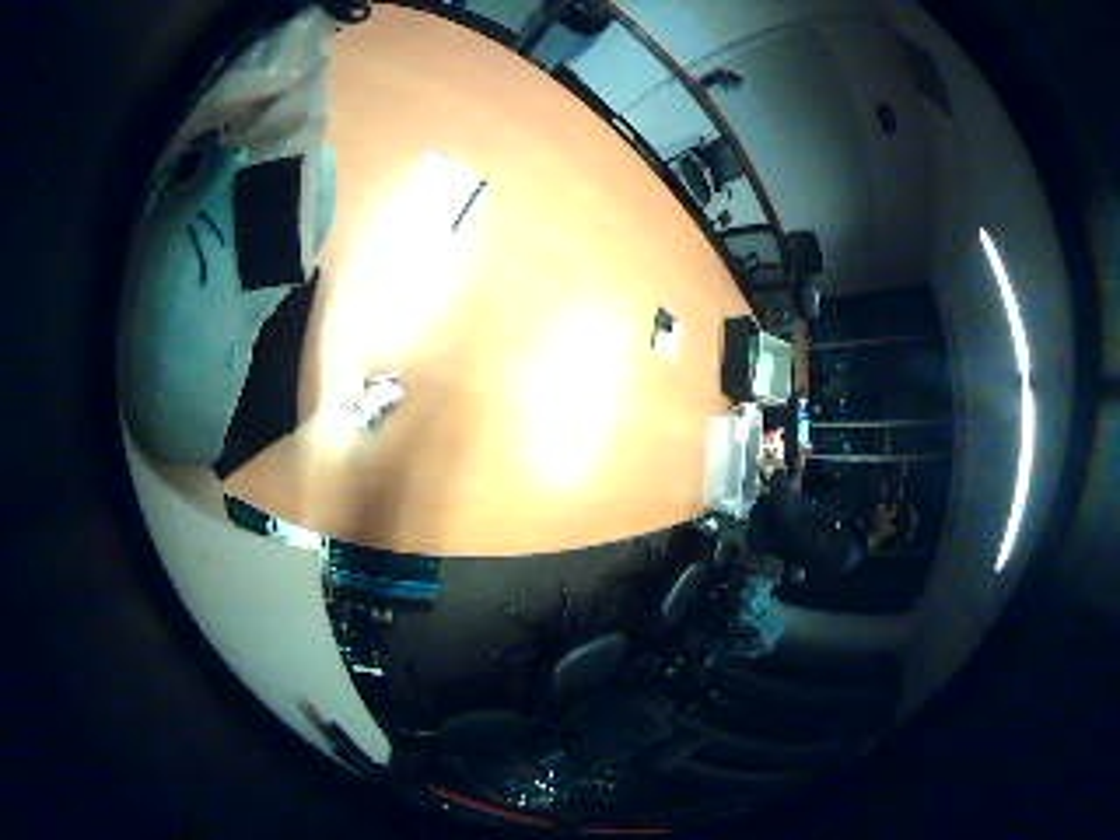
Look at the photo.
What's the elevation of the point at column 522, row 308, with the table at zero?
around 0.00 metres

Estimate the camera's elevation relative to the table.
around 0.52 metres

